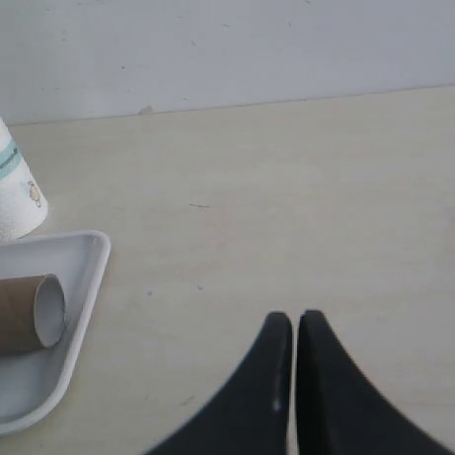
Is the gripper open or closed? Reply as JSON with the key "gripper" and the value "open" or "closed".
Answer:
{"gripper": "closed"}
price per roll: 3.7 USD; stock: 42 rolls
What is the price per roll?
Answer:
3.7 USD
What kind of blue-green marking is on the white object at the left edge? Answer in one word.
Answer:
Stripe
Left or right: which way must the jaws travel to line up with the tube near (x=23, y=314)?
Answer:
left
Determine if the end effector, advanced 10 cm along its pointing direction, would still be short of the tube near (x=23, y=314). Write 1 for yes and 0 for no.
Answer:
1
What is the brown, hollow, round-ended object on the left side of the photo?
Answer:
It is a cardboard tube.
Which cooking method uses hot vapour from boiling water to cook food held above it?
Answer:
Steaming
